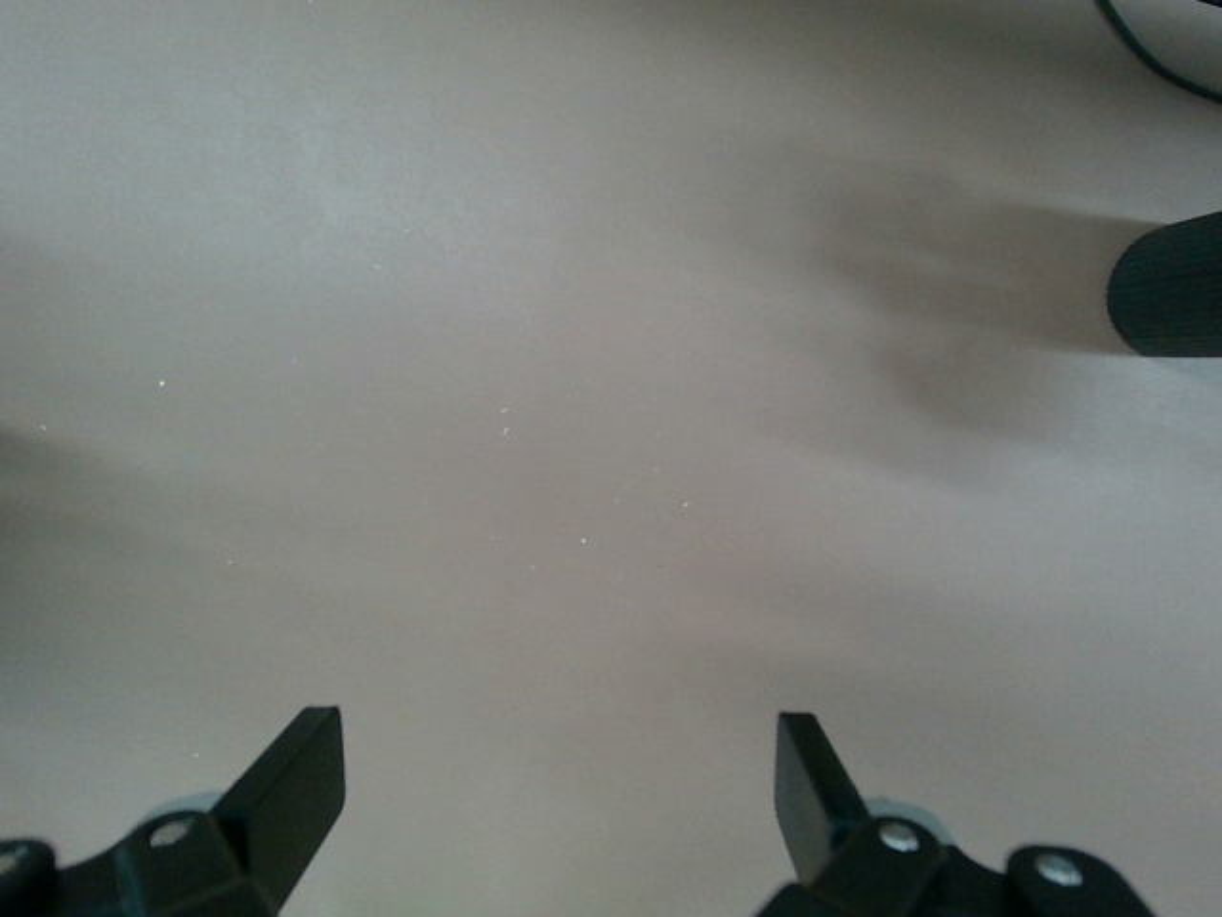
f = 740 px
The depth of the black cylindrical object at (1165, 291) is 0.470 metres.
